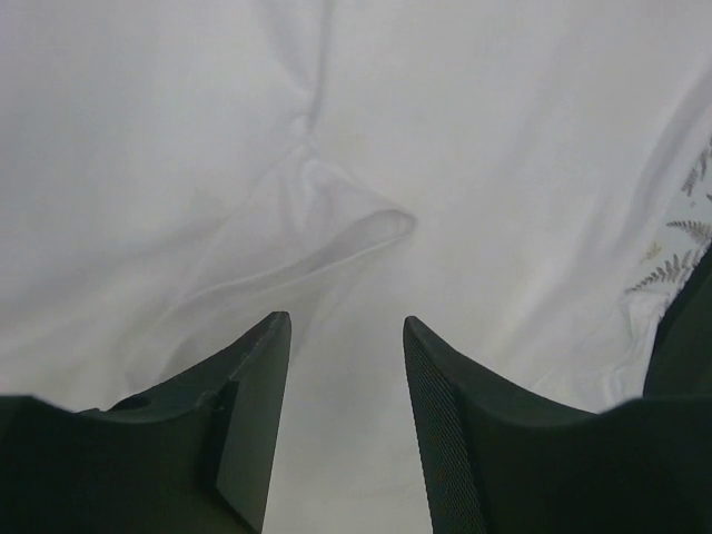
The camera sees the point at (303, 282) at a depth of 0.214 meters.
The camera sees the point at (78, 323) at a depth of 0.198 meters.
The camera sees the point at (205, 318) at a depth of 0.210 meters.
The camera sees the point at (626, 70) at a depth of 0.214 meters.
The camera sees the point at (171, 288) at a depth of 0.202 meters.
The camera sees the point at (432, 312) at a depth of 0.235 meters.
